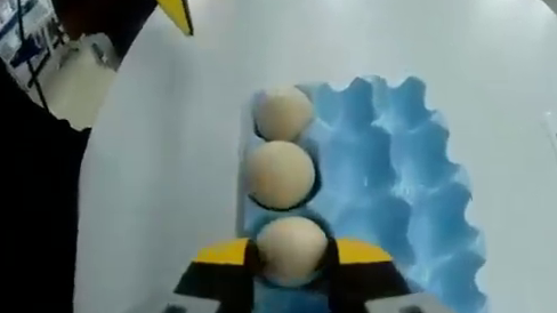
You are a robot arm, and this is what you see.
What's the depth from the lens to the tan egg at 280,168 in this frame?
About 5.0 in from the camera.
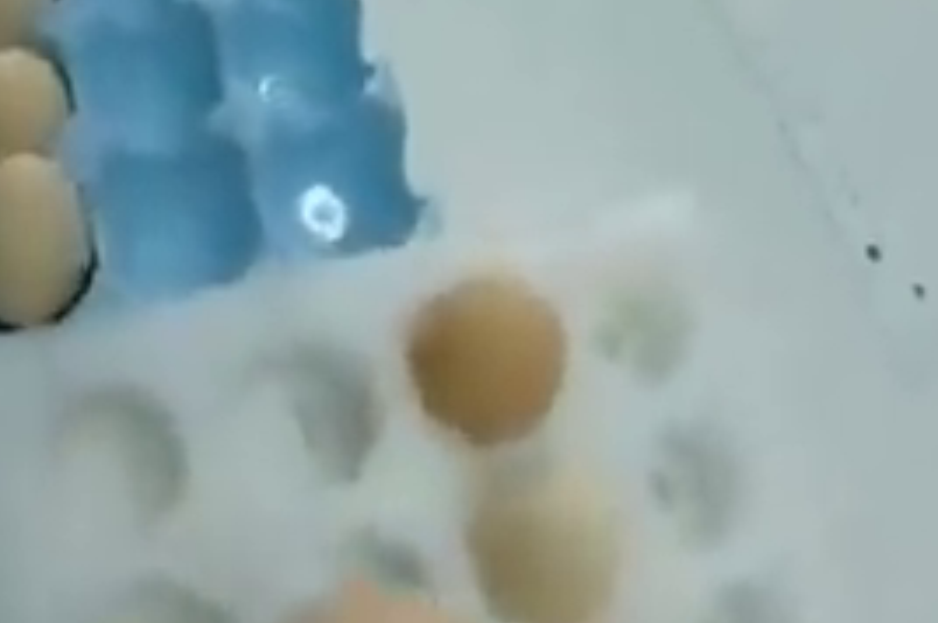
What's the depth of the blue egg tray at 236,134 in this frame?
About 7.9 in from the camera.
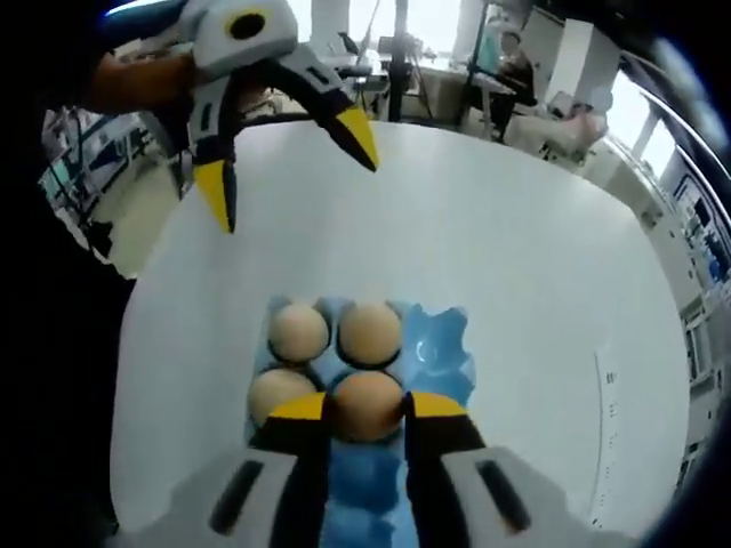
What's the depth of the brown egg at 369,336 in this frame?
About 5.5 in from the camera.
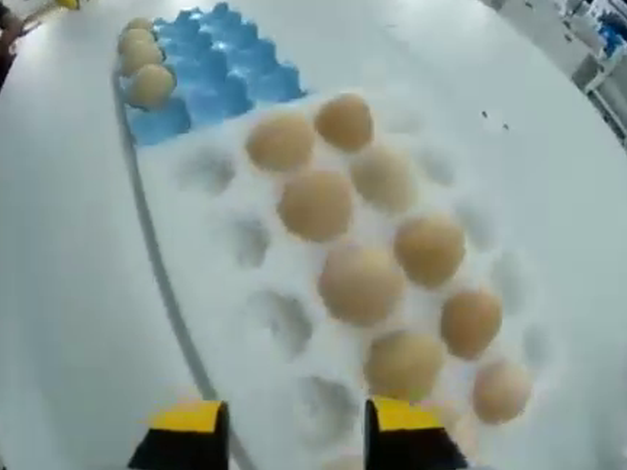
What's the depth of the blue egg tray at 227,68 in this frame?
About 8.6 in from the camera.
